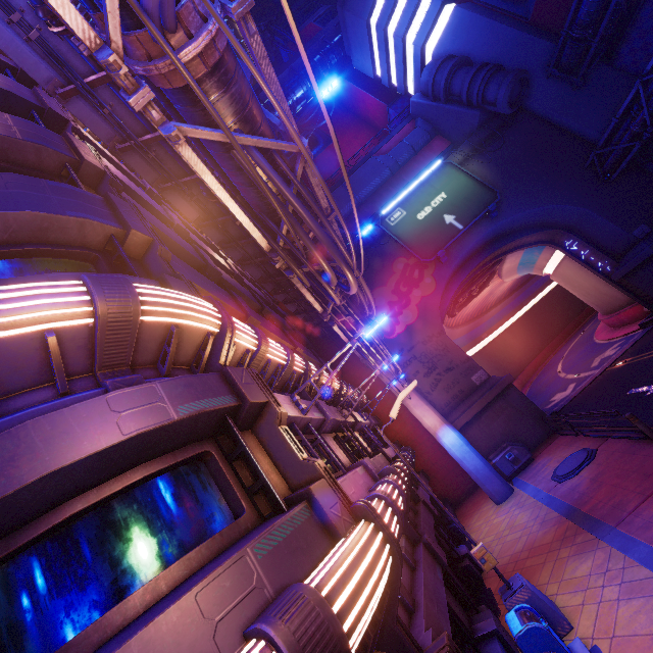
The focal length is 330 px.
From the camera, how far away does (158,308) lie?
5008mm

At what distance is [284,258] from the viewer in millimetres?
8484

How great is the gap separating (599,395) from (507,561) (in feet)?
43.8

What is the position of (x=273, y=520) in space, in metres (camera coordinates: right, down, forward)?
(-0.65, 2.39, 4.01)

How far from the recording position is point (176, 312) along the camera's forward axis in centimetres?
529

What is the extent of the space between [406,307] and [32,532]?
75.5 feet

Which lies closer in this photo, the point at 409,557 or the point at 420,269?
the point at 409,557

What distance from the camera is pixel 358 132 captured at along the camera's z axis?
43688 millimetres

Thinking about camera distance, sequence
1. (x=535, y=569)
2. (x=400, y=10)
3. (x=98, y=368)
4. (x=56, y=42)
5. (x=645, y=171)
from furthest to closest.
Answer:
(x=400, y=10)
(x=645, y=171)
(x=535, y=569)
(x=56, y=42)
(x=98, y=368)

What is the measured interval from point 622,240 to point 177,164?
27.8 meters

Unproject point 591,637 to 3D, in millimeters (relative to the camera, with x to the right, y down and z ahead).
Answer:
(5388, 6323, 6645)

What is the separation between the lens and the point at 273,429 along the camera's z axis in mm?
5359

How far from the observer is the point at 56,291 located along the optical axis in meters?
4.11

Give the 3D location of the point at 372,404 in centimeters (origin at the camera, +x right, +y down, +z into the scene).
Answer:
(354, 595, 2488)

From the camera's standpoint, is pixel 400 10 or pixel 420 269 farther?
pixel 400 10

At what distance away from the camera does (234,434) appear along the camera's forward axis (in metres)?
4.76

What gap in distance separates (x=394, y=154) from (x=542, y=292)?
1867 inches

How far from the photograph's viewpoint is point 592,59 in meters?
22.4

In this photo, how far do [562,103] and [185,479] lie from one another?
1316 inches

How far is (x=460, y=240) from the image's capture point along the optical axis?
969 inches

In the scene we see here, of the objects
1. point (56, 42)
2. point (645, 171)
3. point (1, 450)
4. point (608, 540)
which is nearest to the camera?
point (1, 450)

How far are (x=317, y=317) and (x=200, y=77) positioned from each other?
57.1ft
